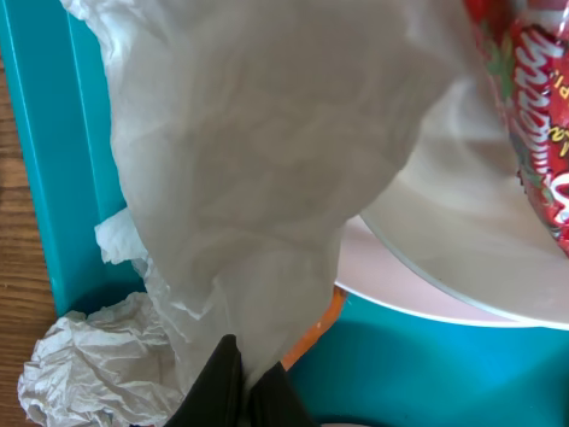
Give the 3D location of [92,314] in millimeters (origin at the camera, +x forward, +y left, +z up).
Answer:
(139, 71, -37)

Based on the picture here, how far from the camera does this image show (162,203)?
12.0 centimetres

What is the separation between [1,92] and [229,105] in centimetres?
8.5

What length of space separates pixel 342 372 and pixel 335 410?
0.02 meters

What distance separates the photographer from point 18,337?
0.16m

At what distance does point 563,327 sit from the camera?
9.0cm

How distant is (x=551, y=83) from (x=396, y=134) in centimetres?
4.0

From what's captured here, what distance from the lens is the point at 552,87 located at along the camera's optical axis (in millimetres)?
86

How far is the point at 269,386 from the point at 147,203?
0.07 m

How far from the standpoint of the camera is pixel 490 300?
3.54 inches

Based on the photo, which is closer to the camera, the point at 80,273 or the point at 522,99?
the point at 522,99

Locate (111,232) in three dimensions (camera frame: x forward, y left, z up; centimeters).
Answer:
(13.4, 6.2, -0.7)

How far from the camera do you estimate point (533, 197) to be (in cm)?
9.3

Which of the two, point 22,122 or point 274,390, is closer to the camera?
point 274,390

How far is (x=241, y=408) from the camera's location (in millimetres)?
68

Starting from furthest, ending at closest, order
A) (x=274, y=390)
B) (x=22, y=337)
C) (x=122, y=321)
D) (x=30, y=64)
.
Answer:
(x=22, y=337) > (x=122, y=321) > (x=30, y=64) > (x=274, y=390)

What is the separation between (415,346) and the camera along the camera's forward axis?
0.490ft

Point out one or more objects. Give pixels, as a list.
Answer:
- white napkin (246, 154)
